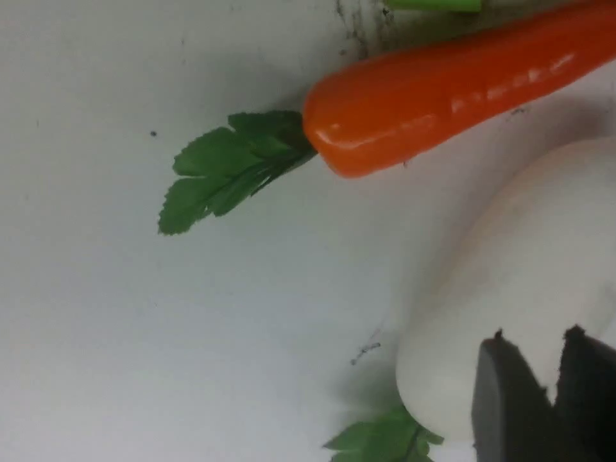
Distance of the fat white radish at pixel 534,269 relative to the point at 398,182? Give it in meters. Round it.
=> 0.07 m.
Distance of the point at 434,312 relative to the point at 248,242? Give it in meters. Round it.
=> 0.10 m.
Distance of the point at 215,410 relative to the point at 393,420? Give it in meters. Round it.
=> 0.08 m.
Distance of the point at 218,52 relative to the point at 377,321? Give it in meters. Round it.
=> 0.14 m.
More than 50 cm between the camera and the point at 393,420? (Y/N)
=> N.
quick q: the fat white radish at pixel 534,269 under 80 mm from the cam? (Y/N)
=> N.
